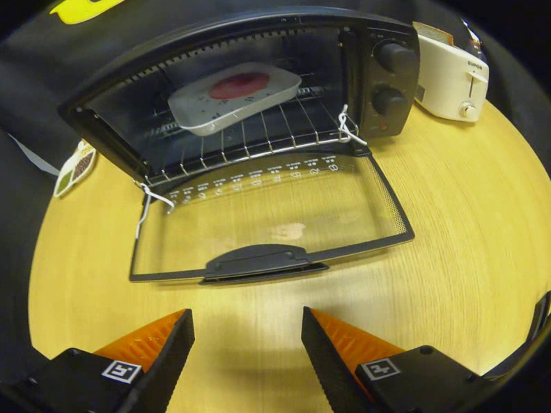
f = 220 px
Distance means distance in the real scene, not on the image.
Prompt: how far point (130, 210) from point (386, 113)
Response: ~34.9 centimetres

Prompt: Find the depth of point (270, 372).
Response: 13.7 centimetres from the camera.

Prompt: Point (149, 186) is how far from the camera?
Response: 24.0 centimetres, roughly.

